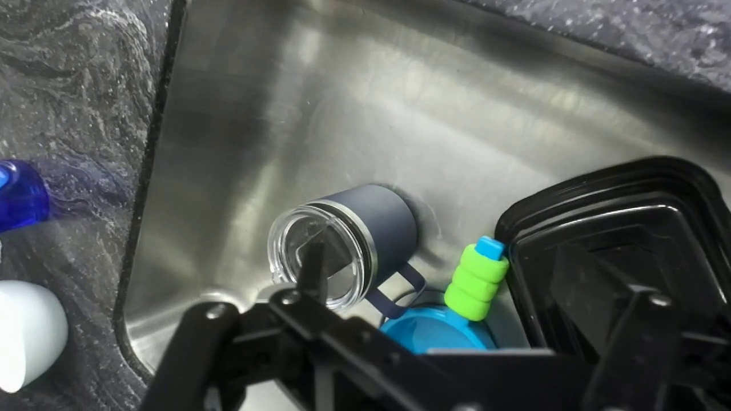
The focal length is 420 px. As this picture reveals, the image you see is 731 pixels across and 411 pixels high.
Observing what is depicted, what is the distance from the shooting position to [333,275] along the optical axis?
0.328 m

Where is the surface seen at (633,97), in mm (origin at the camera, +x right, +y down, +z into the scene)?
(182, -75, 285)

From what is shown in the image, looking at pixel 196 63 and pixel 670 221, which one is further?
pixel 196 63

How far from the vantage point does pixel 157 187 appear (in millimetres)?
393

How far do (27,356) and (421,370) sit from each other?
51.2cm

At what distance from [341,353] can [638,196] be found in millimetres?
264

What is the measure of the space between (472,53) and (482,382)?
29.4 centimetres

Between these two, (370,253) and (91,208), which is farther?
(91,208)

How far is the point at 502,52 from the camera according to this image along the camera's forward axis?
31.7 cm

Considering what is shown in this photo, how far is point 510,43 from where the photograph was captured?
0.303 metres

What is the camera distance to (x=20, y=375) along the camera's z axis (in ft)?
1.420

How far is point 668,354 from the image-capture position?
0.087 m

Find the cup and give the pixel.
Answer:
[388, 225]

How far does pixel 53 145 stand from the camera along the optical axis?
431mm

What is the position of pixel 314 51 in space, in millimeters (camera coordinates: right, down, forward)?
(-48, -151, 404)

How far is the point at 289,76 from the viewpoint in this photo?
1.387ft

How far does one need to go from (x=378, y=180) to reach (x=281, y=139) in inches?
5.00
